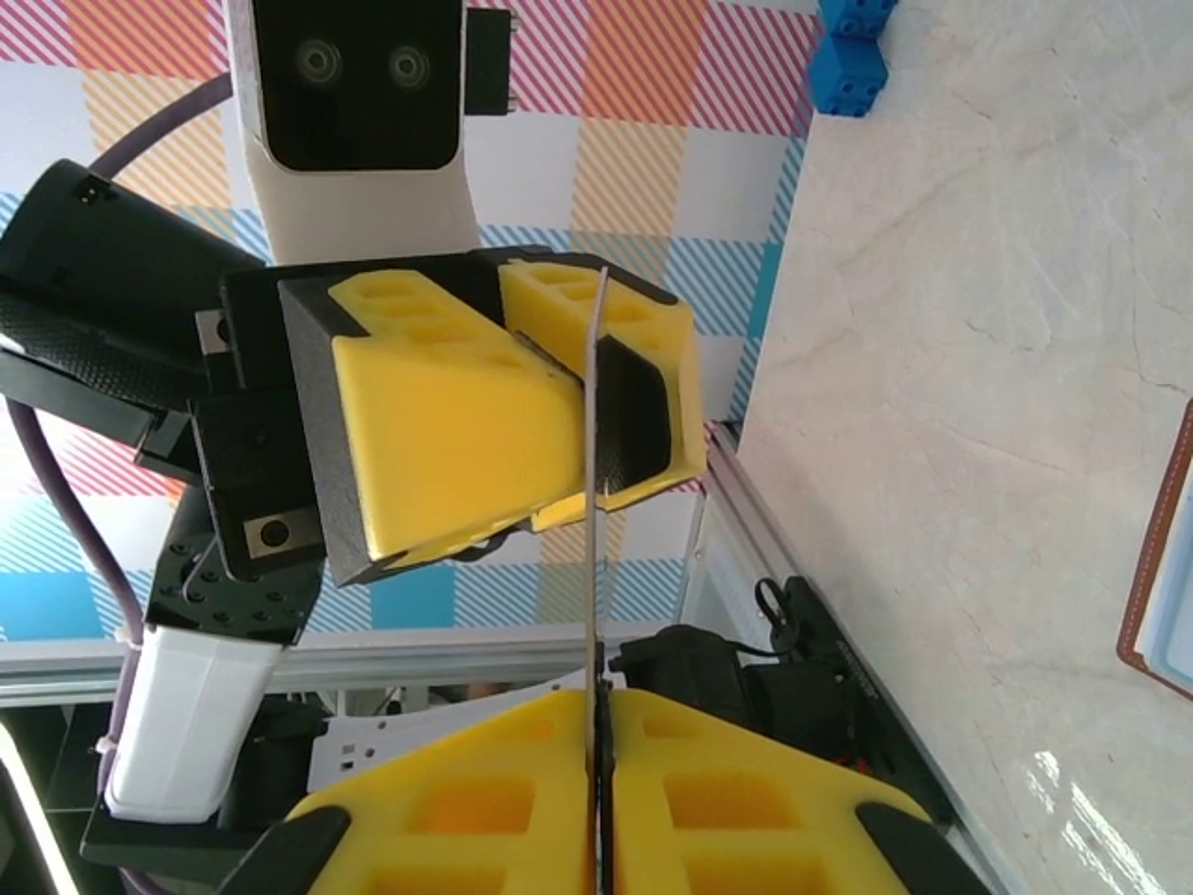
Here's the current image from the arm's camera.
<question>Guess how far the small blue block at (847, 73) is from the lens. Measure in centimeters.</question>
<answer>43.7</answer>
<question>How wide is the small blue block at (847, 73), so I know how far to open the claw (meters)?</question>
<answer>0.049</answer>
